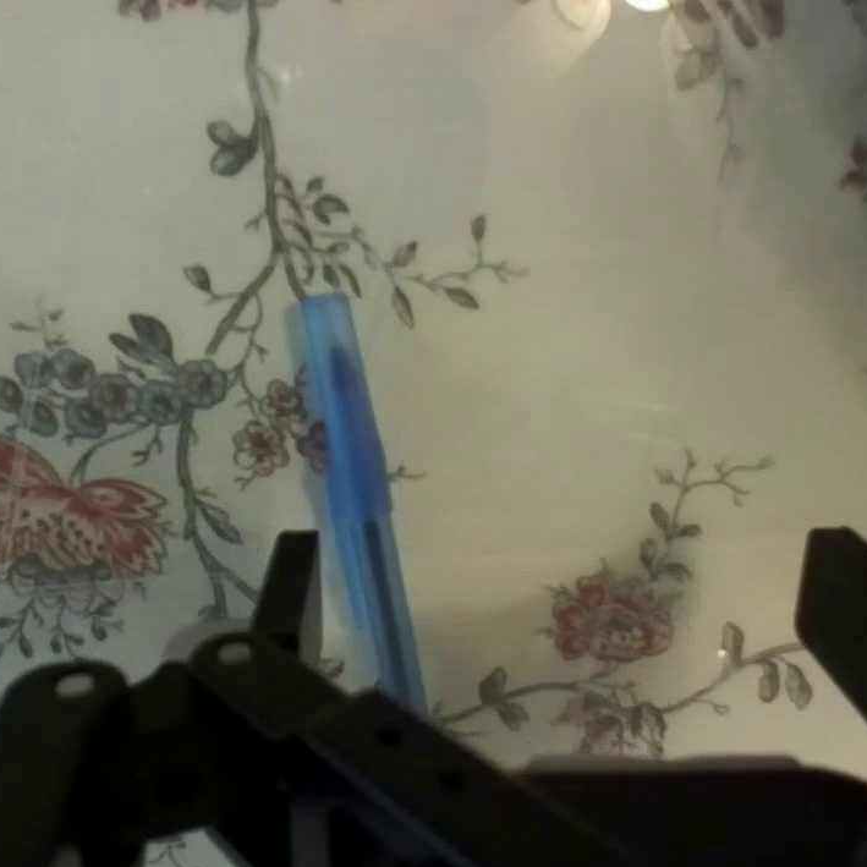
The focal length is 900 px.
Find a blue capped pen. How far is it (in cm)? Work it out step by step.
Position in the image: (350, 453)
Edges: (329, 511), (390, 501)
Size in the image = sqrt((390 - 329)^2 + (511 - 501)^2) = 62 px
Actual size ≈ 1.2 cm
Depth = focal length * actual size / size in the image = 900 * 1.2 / 62 = 17.4 cm
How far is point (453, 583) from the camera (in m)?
0.180
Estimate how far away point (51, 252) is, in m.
0.153
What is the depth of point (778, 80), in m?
0.163
